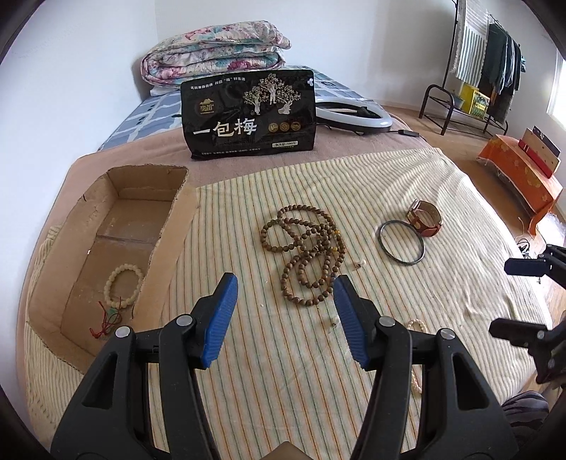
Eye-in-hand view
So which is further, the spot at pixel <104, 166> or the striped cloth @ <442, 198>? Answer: The spot at pixel <104, 166> is further.
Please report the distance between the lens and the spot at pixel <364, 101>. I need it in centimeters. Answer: 70.4 centimeters.
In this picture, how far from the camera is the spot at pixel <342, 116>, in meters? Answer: That's 0.433 meters.
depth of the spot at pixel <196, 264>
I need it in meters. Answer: Looks like 0.231 meters.
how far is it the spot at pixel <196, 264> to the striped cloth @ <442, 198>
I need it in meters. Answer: About 0.405 meters.
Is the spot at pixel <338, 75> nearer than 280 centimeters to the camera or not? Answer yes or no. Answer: Yes.
